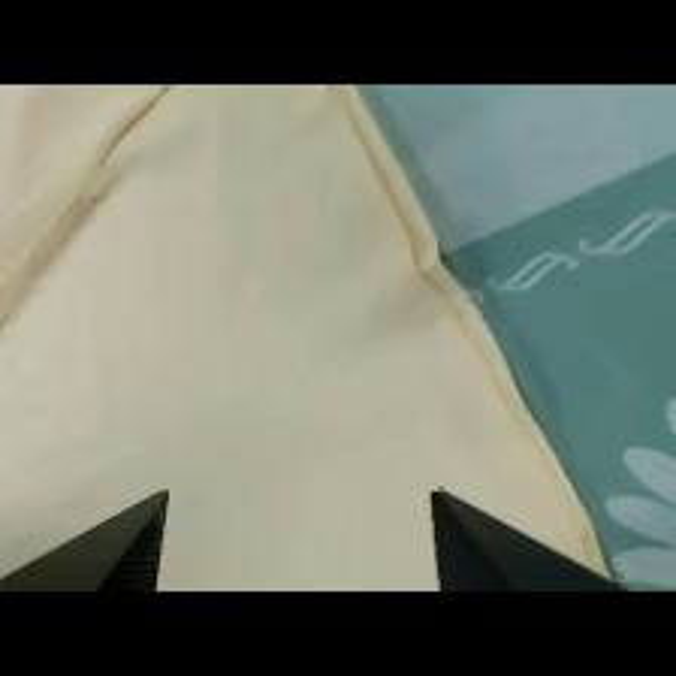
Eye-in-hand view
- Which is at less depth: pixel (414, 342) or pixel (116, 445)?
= pixel (414, 342)
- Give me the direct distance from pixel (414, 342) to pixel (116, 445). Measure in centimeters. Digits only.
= 17
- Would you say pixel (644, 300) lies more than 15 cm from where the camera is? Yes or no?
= Yes.
